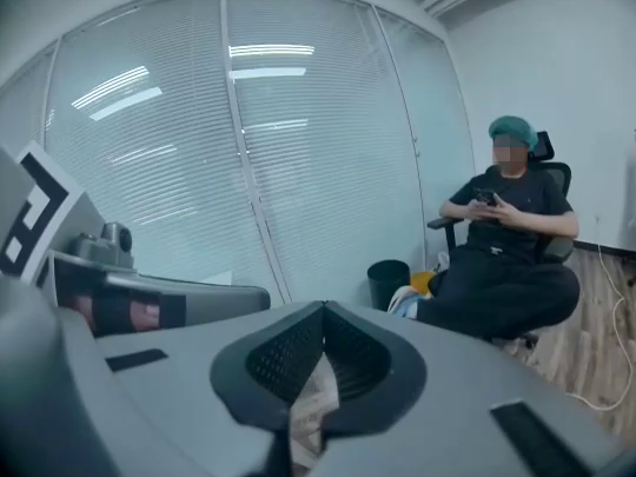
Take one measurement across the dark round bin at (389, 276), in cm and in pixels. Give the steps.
Actual span ≈ 18.3 cm
Edge pixels: (370, 287), (409, 281)
Span in pixels = √((409 − 370)² + (287 − 281)²) = 39 px
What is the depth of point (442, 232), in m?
1.343
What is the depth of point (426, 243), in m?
1.263
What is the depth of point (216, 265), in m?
0.680
